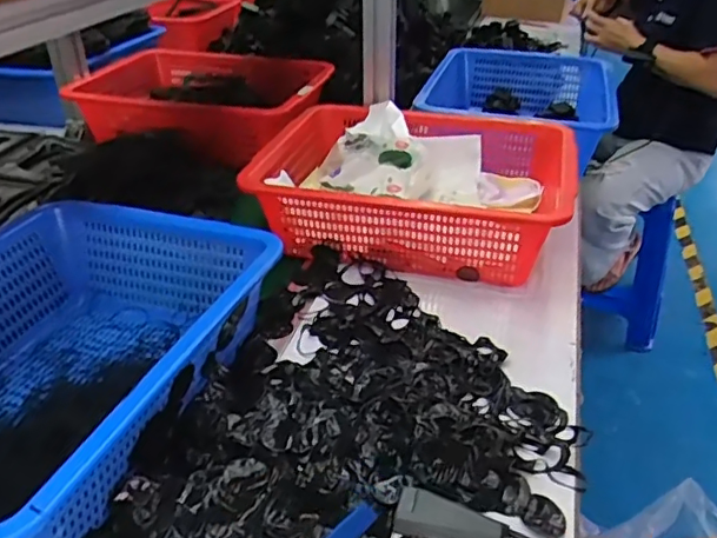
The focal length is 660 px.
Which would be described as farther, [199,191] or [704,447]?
[704,447]

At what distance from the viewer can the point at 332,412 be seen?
590 millimetres

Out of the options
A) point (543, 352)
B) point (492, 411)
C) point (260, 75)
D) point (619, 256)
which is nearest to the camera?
point (492, 411)

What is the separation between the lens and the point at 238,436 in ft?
1.866

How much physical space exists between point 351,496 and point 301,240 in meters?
0.359

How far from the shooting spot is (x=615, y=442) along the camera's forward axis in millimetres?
1453

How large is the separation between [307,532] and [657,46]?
135.4 centimetres

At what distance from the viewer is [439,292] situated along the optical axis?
2.565 ft

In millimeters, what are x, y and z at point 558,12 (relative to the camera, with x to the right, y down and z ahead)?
(656, -840, 2129)

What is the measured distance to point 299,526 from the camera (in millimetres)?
500

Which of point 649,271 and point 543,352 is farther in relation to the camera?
point 649,271

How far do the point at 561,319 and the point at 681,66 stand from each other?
98.9cm

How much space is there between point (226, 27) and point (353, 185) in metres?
0.779

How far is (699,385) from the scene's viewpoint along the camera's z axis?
1.646 meters

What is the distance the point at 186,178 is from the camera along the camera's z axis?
95.6 cm

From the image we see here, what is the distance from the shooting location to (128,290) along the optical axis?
29.13 inches

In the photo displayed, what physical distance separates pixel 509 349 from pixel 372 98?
1.504ft

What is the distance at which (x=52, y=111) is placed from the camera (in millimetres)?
1203

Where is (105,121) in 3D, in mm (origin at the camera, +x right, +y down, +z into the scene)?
(-395, -230, 1042)

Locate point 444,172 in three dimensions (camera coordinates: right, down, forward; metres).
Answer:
(0.117, -0.132, 0.892)

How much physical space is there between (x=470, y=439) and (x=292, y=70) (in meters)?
0.821

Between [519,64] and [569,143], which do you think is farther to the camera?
[519,64]

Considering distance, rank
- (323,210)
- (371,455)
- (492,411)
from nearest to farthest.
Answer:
(371,455), (492,411), (323,210)
